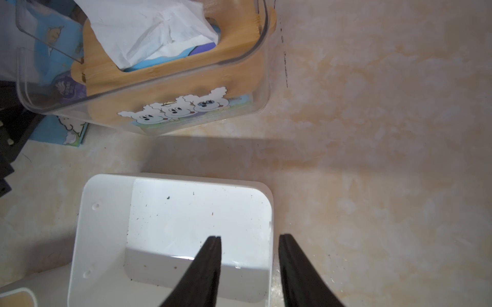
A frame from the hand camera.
how much further forward from the fingertips to the white tissue box @ (186, 220)
Give it in inches.

3.4 inches

Is the white tissue box @ (186, 220) left or right of the gripper, and by how much? Give it in inches.

left by 2.9 inches

